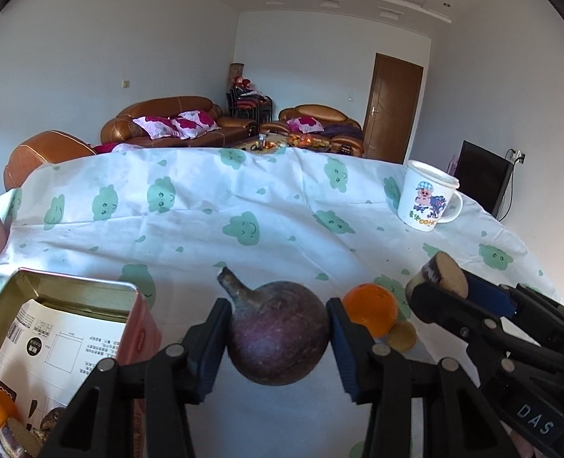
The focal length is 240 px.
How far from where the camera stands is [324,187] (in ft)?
1.280

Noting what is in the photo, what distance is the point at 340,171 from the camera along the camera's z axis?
0.403m

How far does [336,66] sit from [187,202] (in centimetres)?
439.4

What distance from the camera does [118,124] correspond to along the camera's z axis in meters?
1.873

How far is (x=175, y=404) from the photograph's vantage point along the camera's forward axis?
1.92 inches

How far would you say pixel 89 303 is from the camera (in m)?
0.142

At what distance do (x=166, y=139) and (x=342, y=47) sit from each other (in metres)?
3.436

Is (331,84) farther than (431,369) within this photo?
Yes

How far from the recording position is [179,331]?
15.9 cm

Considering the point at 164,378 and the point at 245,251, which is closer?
the point at 164,378

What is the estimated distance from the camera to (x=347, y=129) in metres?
3.344

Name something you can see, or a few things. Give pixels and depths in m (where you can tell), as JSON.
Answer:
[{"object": "small tan fruit", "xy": [401, 335], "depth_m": 0.158}, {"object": "open pink tin", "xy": [68, 328]}, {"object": "stem", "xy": [235, 286], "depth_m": 0.098}]

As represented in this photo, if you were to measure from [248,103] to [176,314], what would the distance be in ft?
13.581

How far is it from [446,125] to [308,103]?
2.419m

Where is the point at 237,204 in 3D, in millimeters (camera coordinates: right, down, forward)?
(-62, -34, 331)

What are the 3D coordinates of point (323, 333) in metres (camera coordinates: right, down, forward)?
(0.018, 0.043, 0.093)

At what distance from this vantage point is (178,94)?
2.864m
